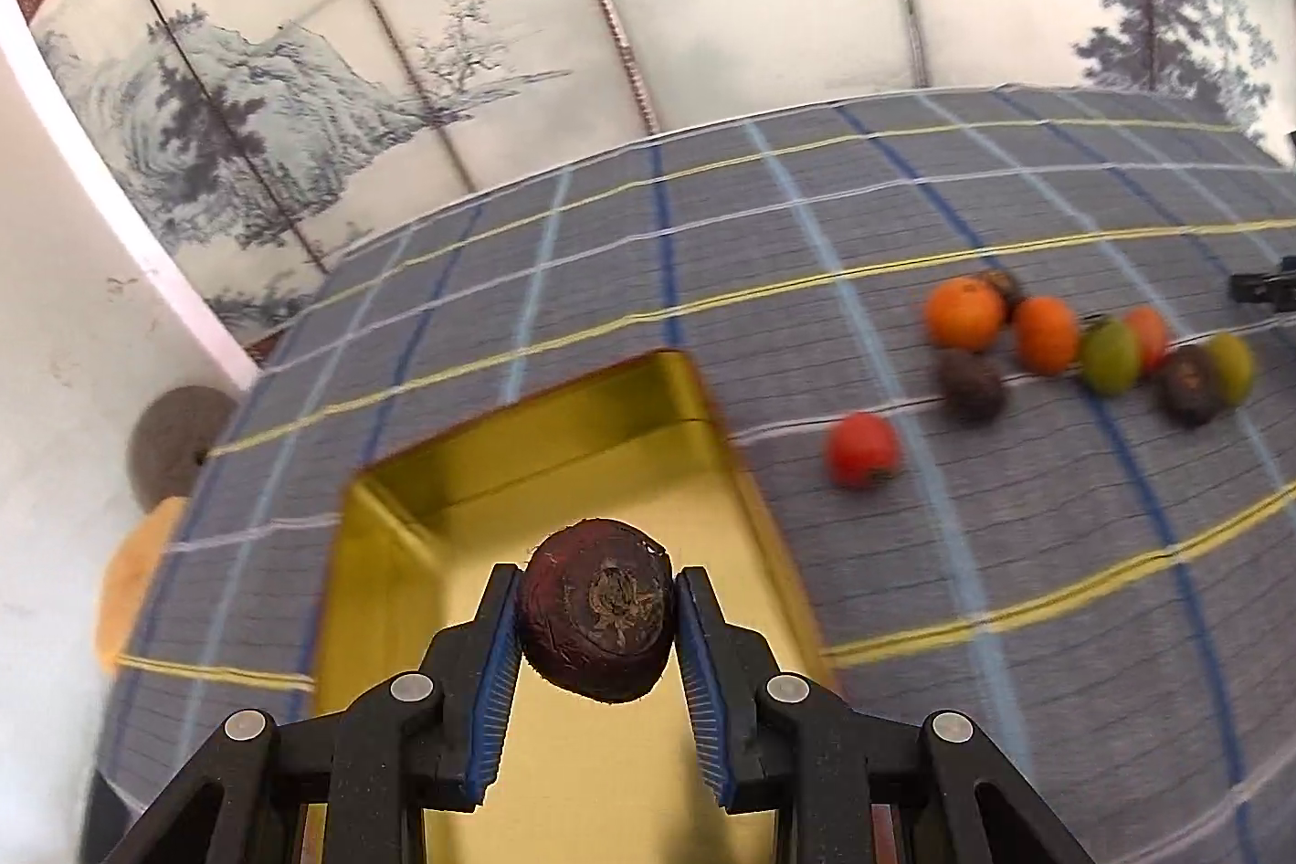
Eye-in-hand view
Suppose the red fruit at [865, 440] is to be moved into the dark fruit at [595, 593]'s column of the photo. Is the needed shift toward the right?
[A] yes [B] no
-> [B] no
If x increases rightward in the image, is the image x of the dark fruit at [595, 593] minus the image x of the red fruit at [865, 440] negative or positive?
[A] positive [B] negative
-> [B] negative
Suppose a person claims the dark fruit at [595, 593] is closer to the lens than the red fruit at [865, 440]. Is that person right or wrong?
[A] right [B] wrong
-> [A] right
